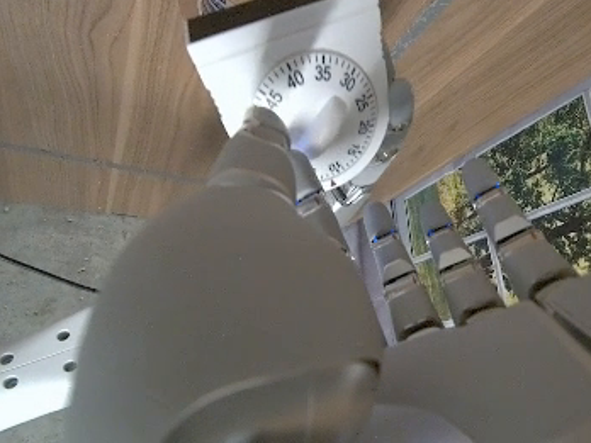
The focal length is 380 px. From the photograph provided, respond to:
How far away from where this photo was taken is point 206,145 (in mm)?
658

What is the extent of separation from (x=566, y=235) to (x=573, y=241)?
0.013m

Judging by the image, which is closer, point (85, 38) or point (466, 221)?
point (85, 38)

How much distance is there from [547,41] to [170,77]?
18.19 inches

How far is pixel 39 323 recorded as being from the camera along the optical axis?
31.41 inches

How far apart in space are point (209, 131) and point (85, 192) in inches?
12.84

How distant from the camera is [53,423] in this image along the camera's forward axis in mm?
774

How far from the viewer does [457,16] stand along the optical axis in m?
0.399

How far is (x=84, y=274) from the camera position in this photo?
2.770 feet

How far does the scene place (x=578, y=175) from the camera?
0.469 meters

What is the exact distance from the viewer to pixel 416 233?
2.506 ft

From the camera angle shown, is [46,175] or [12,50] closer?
[12,50]

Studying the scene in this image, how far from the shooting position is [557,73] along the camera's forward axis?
45.9 centimetres

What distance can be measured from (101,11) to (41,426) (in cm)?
66.4

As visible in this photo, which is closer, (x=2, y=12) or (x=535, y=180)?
(x=2, y=12)

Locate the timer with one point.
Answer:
(292,51)

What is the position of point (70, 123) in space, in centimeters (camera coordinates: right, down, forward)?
(-29.8, -12.3, 61.7)

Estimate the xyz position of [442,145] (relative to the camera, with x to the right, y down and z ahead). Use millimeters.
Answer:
(256, -123, 629)
